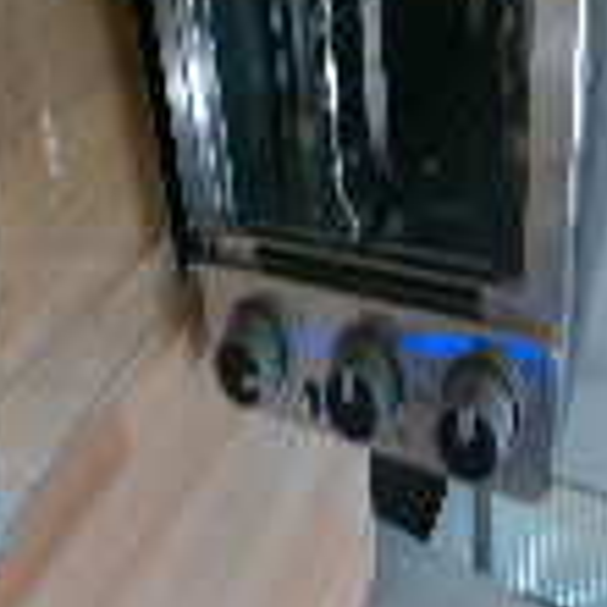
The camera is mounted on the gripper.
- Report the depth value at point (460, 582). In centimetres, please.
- 80.1 cm
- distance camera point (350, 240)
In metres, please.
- 0.355 m
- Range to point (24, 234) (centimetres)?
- 30.4 cm
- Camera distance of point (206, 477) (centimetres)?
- 43.9 cm
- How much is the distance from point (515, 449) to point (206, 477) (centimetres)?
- 20.2 cm
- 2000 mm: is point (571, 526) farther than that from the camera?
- No
